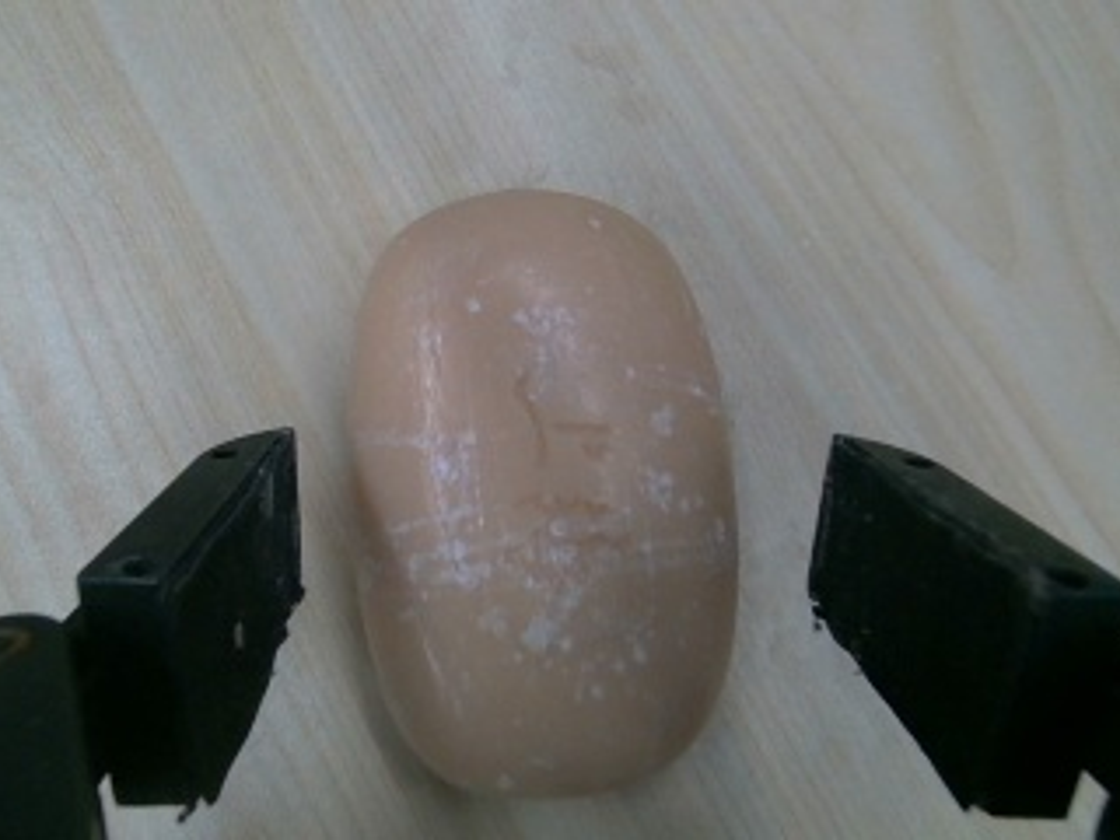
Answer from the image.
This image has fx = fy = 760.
(1) The soap, length end to end?
Solution: 3.5 inches.
(2) Tell me the width of the soap in the real world.
Solution: 2.2 inches.
(3) Range to the soap?
Solution: 4.2 inches.
